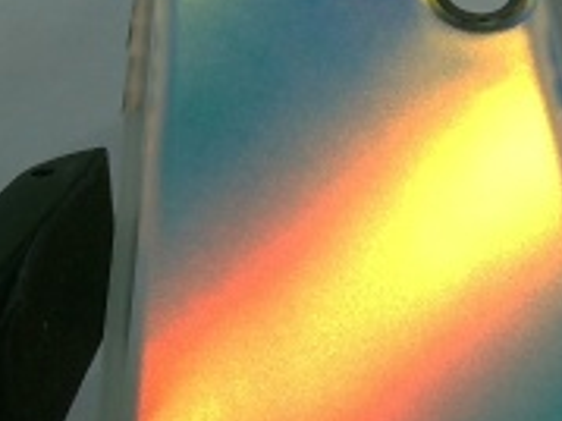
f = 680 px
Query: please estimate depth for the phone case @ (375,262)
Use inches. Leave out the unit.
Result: 3.1
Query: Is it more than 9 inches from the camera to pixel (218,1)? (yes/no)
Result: No
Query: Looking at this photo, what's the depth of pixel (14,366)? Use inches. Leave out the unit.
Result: 2.7
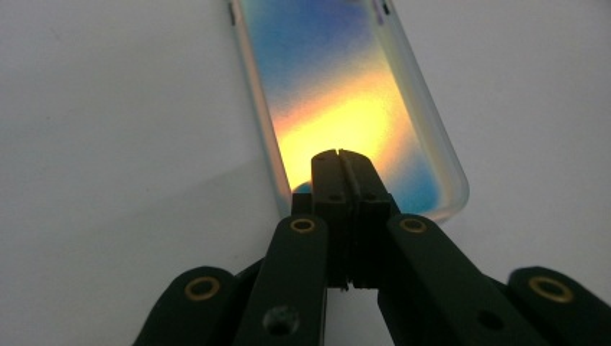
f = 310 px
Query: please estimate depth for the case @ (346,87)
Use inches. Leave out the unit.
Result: 5.2
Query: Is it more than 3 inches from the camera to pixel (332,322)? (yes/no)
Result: Yes
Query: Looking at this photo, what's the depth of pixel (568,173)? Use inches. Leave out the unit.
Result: 5.9
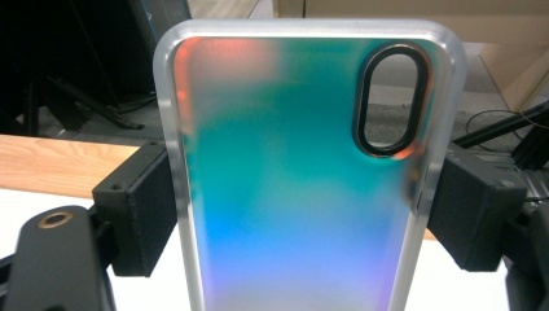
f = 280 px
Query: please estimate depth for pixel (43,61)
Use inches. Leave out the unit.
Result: 46.6
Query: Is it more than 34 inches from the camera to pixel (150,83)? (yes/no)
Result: Yes
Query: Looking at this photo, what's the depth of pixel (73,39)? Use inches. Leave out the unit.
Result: 43.7
